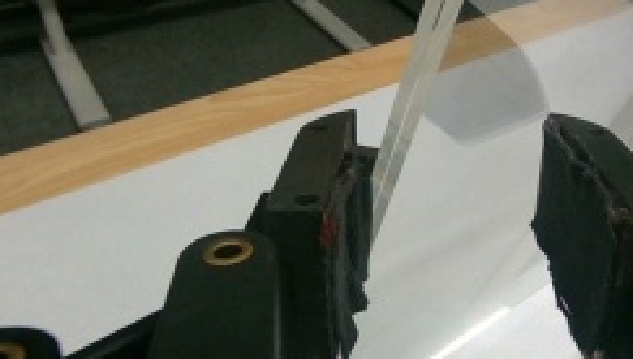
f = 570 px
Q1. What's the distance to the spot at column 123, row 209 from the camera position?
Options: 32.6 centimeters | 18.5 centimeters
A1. 32.6 centimeters

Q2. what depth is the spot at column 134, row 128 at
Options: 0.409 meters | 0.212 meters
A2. 0.409 meters

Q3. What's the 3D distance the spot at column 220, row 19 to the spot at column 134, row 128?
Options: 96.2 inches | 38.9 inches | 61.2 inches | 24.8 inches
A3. 61.2 inches

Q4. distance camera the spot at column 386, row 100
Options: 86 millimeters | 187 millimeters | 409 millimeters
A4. 409 millimeters

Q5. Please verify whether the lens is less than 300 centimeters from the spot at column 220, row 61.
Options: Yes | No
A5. Yes

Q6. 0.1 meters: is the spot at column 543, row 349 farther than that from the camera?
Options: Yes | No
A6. Yes

